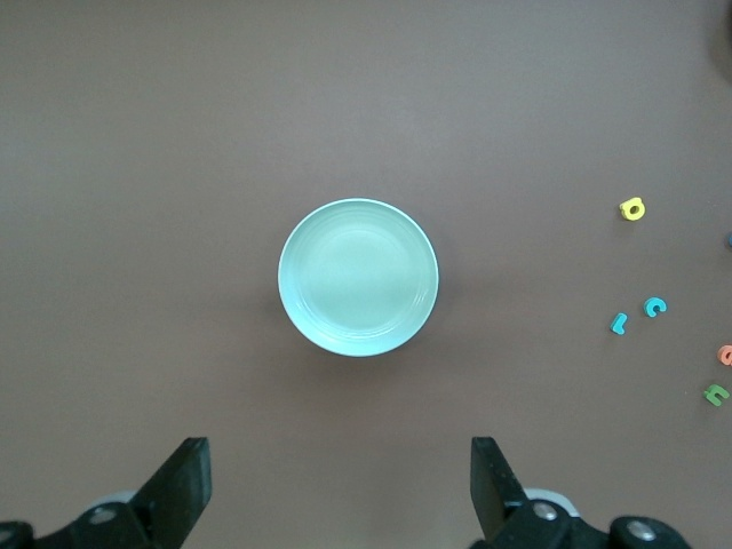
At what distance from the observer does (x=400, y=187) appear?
55.1cm

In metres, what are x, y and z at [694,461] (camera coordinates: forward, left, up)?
(0.604, -0.447, -0.250)

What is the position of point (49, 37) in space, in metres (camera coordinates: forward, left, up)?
(0.530, 0.385, 0.292)

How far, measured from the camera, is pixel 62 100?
542 millimetres

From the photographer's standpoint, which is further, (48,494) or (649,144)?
(48,494)

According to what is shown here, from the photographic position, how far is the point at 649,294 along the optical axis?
56.6cm

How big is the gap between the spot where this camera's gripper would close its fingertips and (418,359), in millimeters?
434

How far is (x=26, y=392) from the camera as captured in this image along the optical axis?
613 millimetres

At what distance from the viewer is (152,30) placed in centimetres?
52.6

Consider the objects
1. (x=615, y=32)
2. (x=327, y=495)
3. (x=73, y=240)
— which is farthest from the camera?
(x=327, y=495)

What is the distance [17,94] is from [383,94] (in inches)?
17.75

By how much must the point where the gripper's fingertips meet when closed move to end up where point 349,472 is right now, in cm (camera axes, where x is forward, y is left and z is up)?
(45.7, 1.8, -21.0)

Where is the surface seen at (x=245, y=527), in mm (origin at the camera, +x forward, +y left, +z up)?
(642, 181, -362)

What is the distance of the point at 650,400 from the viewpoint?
590 mm

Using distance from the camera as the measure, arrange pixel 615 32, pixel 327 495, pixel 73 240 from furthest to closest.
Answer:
pixel 327 495
pixel 73 240
pixel 615 32

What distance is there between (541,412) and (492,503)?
20.73 inches

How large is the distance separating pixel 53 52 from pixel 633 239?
750mm

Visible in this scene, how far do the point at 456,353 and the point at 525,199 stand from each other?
0.216 meters

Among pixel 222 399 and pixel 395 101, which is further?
pixel 222 399

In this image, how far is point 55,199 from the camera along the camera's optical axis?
565 millimetres

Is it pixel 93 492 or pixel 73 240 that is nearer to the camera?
pixel 73 240

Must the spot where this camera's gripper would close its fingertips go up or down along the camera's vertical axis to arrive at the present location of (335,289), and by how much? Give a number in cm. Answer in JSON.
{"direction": "up", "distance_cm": 4.9}

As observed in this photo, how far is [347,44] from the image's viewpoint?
523 mm

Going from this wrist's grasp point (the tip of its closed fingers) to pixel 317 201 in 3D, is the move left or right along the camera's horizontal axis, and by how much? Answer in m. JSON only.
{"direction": "left", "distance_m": 0.055}

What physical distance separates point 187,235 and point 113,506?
0.501m

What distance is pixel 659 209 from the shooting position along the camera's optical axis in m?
0.547

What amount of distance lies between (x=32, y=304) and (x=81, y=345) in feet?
0.274
